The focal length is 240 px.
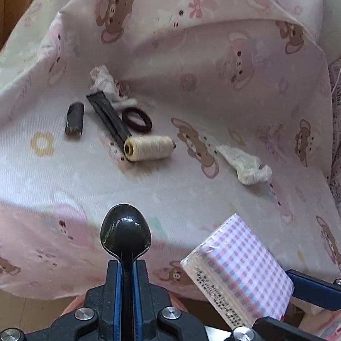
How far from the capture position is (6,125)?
19.7 cm

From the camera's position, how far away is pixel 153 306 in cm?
7.8

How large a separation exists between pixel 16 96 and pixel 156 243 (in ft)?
0.641

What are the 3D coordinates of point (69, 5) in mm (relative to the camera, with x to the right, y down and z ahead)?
(-111, -217, 229)

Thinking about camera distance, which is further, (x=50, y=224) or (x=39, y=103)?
(x=39, y=103)

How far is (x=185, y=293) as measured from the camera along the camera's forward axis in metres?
0.331

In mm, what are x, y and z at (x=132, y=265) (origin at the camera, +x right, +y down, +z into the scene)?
(-18, 46, 109)

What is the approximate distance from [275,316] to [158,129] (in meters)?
0.231

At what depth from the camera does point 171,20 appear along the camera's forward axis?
259 mm

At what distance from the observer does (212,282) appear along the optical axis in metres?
0.121

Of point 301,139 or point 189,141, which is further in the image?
point 301,139

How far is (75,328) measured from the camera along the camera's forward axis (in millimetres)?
60

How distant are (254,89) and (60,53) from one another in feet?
0.876

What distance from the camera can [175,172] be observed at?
0.246 meters

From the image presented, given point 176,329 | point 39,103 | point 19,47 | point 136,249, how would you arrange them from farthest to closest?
point 19,47 → point 39,103 → point 136,249 → point 176,329

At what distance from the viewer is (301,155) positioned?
1.391 feet

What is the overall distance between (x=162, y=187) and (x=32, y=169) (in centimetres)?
12.1
